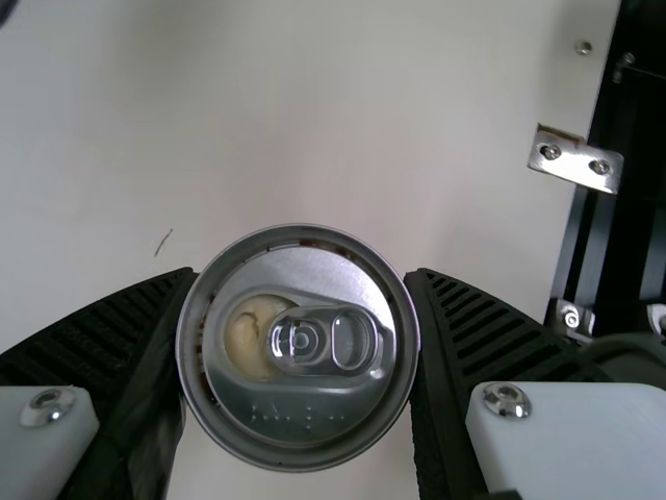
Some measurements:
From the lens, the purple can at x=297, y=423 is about 95 mm away.
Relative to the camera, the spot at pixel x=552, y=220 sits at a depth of 303 mm.
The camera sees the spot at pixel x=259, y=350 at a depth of 99 mm.
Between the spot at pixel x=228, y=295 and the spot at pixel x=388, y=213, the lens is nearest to the spot at pixel x=228, y=295.
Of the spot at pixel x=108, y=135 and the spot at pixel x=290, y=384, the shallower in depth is the spot at pixel x=290, y=384.
